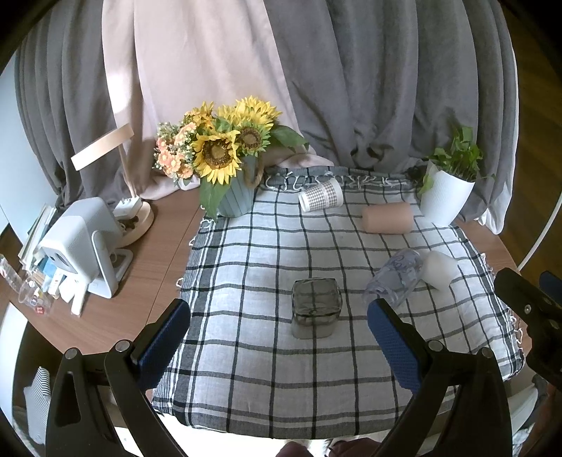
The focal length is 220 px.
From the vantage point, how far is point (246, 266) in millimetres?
407

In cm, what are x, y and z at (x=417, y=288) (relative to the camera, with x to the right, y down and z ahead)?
(26.3, 9.4, 34.3)

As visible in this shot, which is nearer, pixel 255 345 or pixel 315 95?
pixel 255 345

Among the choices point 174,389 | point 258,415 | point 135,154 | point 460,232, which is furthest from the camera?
point 135,154

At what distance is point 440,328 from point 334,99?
0.53 metres

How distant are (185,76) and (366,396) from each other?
714 mm

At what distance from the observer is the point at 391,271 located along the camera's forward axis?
0.30 meters

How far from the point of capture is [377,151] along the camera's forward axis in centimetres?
53.6

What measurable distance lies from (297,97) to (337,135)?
6.09 inches

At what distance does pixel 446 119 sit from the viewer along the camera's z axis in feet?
1.25

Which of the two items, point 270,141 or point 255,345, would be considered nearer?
point 255,345

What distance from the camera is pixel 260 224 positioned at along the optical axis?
1.631ft

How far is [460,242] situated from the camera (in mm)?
409

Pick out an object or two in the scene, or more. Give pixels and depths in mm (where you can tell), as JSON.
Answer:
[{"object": "checked cloth", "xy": [246, 267], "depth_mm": 406}, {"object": "lamp", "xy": [130, 207], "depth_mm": 504}, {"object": "sunflower vase", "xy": [234, 197], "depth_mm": 474}, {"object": "smoky square glass cup", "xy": [316, 308]}, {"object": "wooden table", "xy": [158, 246], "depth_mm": 470}]

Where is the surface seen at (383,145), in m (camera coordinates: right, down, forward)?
(0.282, -0.252, 0.493)

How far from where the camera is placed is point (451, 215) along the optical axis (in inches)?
16.82

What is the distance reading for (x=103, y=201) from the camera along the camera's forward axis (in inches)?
12.89

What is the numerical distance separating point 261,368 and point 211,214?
28.9 cm
